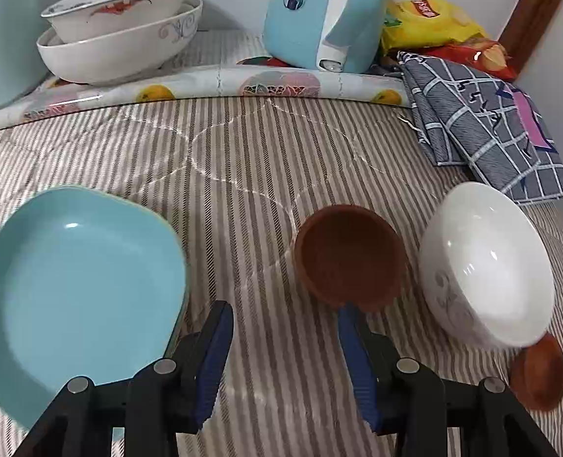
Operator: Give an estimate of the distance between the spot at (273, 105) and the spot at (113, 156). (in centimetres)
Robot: 16.0 cm.
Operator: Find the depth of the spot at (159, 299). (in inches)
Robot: 6.2 in.
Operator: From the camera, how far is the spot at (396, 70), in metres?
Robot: 0.321 m.
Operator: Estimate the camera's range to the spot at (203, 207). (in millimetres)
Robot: 210 mm.
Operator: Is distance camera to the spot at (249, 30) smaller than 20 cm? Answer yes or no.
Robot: No.
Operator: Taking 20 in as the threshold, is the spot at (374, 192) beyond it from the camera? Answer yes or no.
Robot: No.
